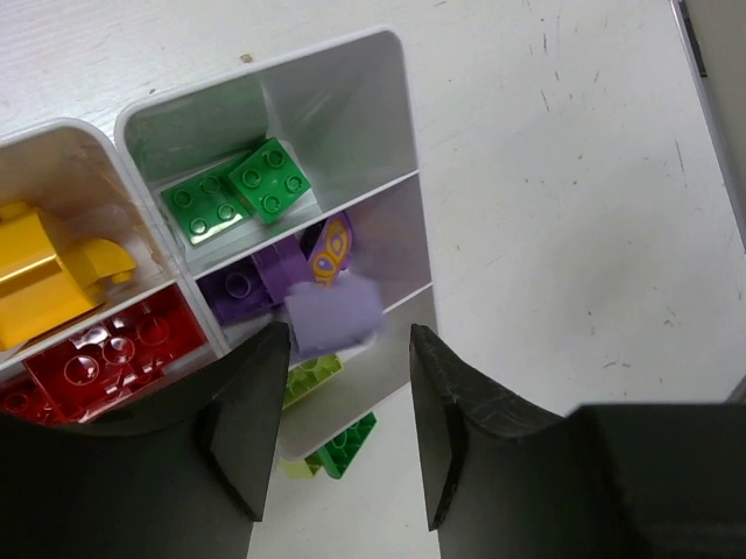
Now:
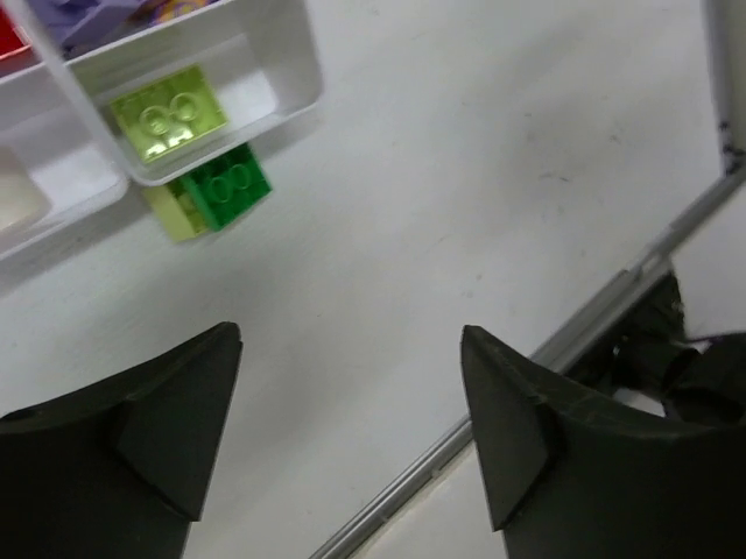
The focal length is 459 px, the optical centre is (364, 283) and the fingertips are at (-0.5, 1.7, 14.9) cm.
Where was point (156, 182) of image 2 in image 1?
[297, 458]
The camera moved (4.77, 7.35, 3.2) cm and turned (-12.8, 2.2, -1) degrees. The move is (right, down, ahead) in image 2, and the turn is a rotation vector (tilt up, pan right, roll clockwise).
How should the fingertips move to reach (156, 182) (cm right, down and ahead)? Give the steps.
In image 1: (297, 458)
Lens distortion: small
Corrected for the turn = (297, 458) rotated by (12.8, -2.2, 1) degrees = (281, 348)
Parallax in y = 348 - 182 = 166 px
Pixels from centre = 348 - 283 = 65 px
Depth = (focal length * move down - pixels from centre * move ahead) / parallax = (459 * 7.35 - 65 * 3.2) / 166 = (3373.65 - 208) / 166 = 3165.65 / 166 = 19.1 cm
Right of the camera = (x - centre x) * depth / focal length = (156 - 364) * 19.1 / 459 = -8.7 cm
Down from the camera = (y - centre y) * depth / focal length = (182 - 283) * 19.1 / 459 = -4.2 cm
Offset = (right, down, depth) - fingertips = (-8.7, -4.2, 19.1) - (-0.5, 1.7, 14.9) = (-8.2, -5.9, 4.2) cm
Is that point where the fingertips would close? no
